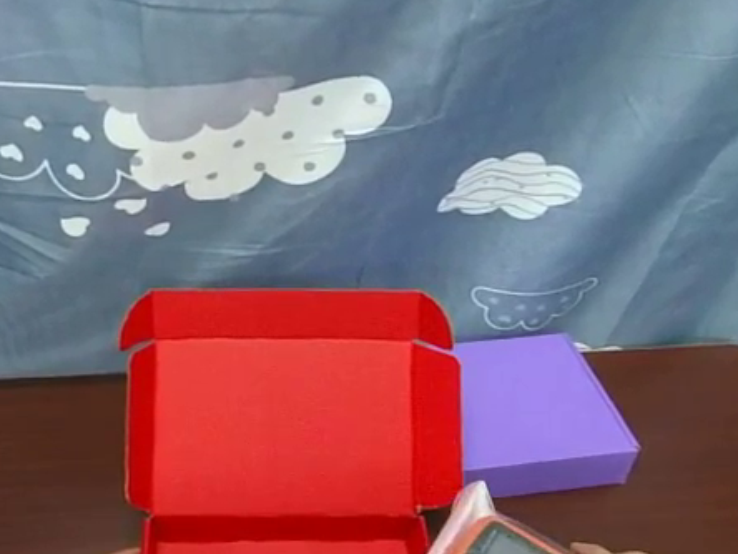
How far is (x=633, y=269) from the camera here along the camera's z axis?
0.821 meters

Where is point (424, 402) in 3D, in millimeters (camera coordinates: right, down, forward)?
(46, 116, 639)

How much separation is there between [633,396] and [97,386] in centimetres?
59.0

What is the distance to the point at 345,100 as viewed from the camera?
1.865ft

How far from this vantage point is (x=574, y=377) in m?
0.763

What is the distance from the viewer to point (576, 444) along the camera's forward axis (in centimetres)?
69.4

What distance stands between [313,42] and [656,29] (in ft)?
0.985

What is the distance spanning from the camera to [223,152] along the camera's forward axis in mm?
569

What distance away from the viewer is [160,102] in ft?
1.685

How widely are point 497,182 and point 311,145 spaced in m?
0.221

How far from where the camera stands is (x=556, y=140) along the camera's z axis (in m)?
0.727

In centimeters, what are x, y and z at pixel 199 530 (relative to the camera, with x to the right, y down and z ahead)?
(-14.4, 24.0, 62.4)

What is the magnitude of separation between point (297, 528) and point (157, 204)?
32.4 centimetres

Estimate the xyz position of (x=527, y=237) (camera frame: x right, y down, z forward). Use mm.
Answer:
(149, -40, 770)

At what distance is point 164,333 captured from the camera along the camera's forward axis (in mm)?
636

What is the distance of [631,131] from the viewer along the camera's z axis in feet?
2.308
